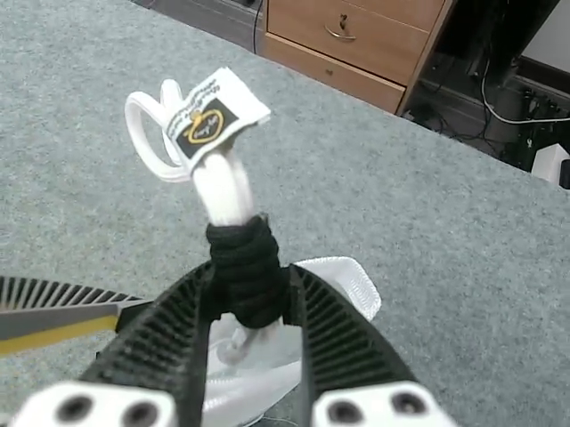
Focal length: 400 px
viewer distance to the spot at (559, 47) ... 1.254 meters.
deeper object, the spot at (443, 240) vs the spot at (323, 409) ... The spot at (443, 240).
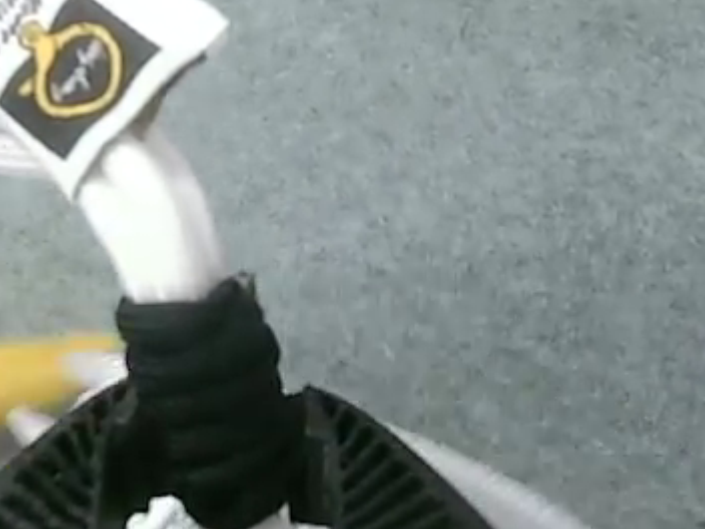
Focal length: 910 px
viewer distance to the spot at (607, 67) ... 0.418 meters.
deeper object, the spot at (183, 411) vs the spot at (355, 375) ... The spot at (355, 375).
